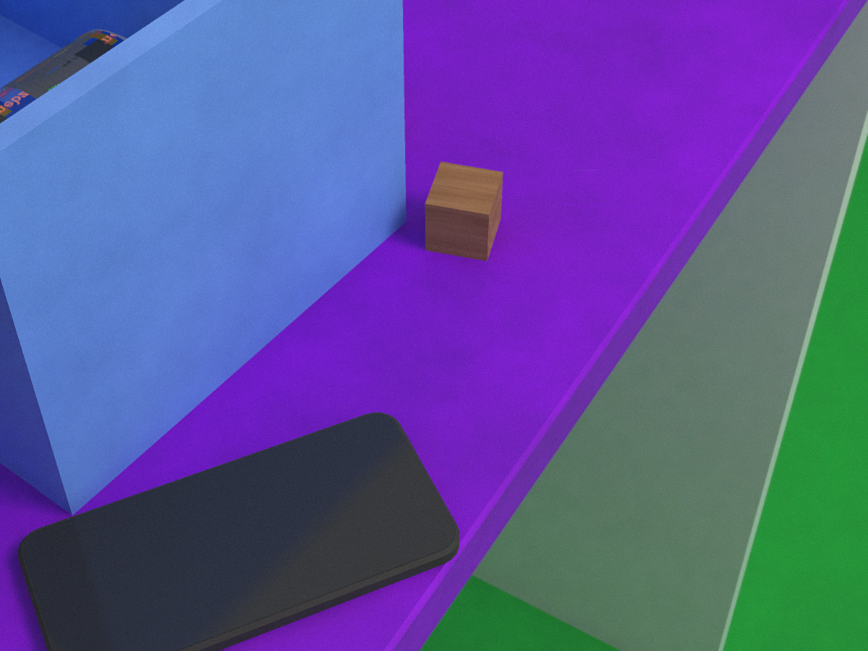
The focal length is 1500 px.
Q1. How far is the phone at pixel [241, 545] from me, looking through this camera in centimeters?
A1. 53.9

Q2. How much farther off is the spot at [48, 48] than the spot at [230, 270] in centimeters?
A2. 17.6

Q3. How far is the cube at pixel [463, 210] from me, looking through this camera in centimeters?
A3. 62.9

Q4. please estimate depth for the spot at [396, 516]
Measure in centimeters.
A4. 54.7

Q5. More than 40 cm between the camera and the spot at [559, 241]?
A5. Yes

